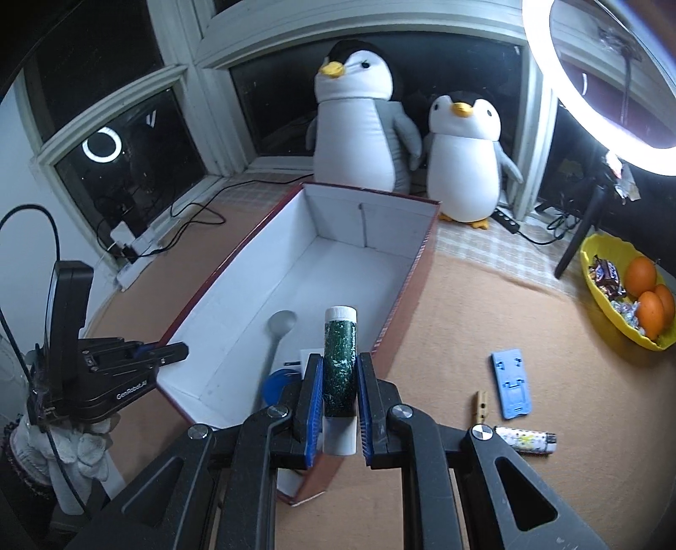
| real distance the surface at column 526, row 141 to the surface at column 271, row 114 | 56.0 cm |
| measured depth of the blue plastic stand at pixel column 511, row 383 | 22.3 cm |
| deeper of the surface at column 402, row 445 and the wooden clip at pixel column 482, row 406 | the wooden clip at pixel column 482, row 406 |
